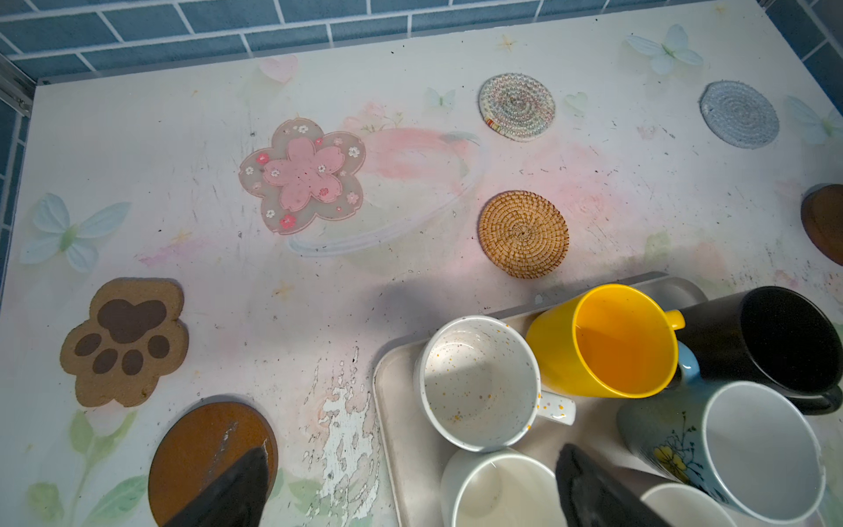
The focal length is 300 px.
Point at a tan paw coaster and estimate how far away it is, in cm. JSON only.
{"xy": [127, 346], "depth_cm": 29.8}
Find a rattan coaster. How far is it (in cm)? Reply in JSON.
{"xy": [522, 227], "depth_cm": 35.2}
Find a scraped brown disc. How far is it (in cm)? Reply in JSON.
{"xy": [221, 431], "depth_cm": 27.5}
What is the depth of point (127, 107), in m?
0.383
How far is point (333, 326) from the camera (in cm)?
31.5
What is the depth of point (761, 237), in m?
0.370
